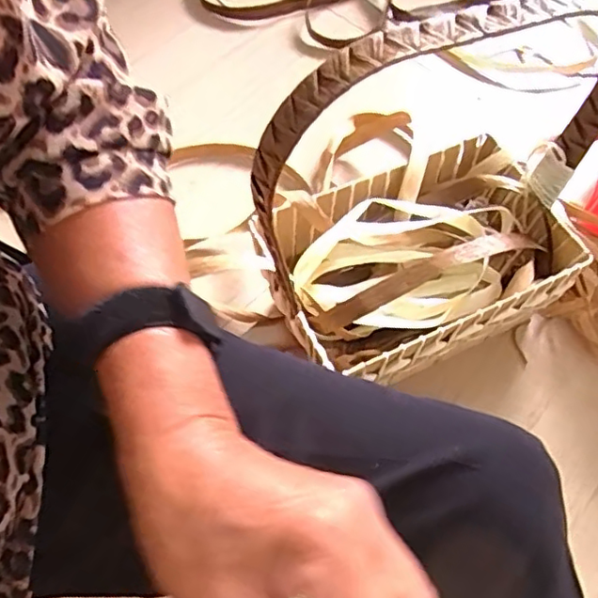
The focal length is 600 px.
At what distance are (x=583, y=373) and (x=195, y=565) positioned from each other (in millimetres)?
685

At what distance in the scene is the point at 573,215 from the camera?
31.51 inches

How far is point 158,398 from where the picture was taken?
235 millimetres

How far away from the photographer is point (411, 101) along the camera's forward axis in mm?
1081

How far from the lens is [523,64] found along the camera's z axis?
3.436ft

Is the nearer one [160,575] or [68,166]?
[160,575]

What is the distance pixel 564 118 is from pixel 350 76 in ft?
2.38

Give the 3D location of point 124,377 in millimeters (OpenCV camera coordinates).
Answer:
(-68, 32, 242)

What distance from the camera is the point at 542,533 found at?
31.7cm

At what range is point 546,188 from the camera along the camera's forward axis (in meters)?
0.70

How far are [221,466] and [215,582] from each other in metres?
0.04

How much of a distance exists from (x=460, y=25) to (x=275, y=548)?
40.9 cm

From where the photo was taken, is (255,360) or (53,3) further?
(255,360)

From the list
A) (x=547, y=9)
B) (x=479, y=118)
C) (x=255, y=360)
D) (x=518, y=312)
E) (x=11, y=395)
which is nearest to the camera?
(x=11, y=395)

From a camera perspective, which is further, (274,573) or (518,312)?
(518,312)

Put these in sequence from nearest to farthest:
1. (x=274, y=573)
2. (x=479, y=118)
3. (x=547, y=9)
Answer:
(x=274, y=573), (x=547, y=9), (x=479, y=118)

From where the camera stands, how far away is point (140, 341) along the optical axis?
0.24m

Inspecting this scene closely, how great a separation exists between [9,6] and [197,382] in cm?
14.8

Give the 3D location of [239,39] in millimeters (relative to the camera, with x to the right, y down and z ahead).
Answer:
(-104, -468, 1158)

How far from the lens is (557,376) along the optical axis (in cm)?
75.8

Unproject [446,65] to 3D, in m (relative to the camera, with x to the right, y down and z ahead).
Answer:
(0.260, -0.403, 1.067)

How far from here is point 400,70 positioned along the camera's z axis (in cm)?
107.7

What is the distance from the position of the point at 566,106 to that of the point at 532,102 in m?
0.06
